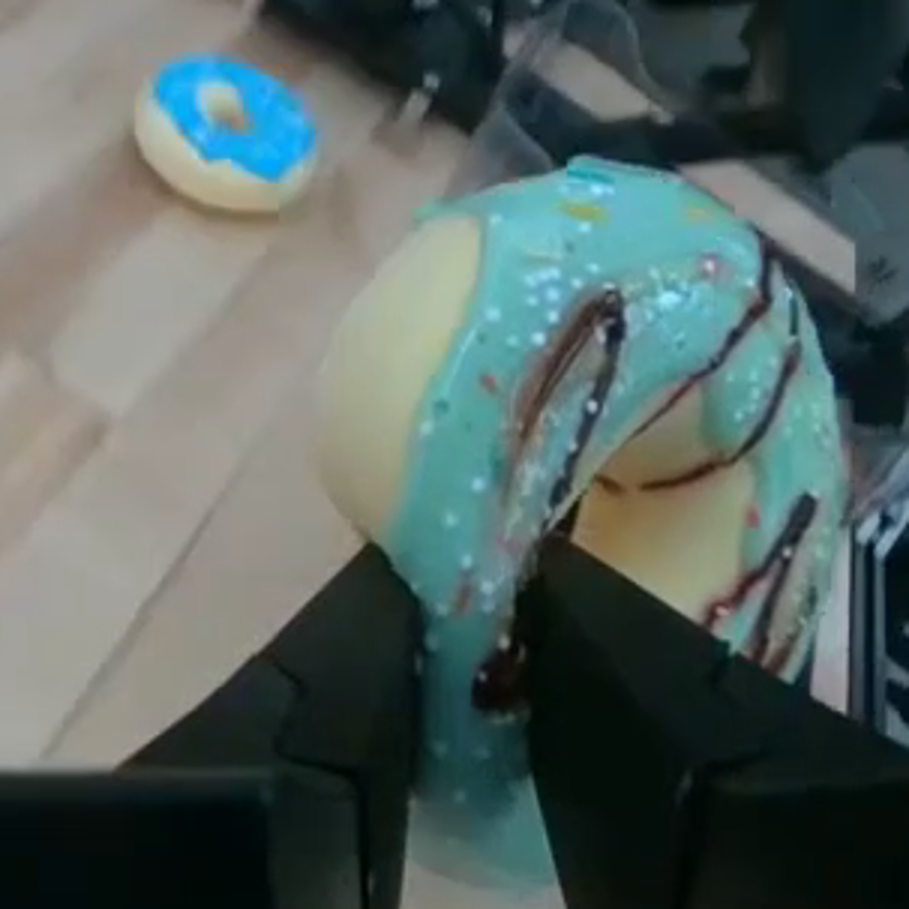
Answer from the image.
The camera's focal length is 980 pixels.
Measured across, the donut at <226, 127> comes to 3.1 inches.
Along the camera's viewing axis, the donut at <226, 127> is 16.7 inches out.
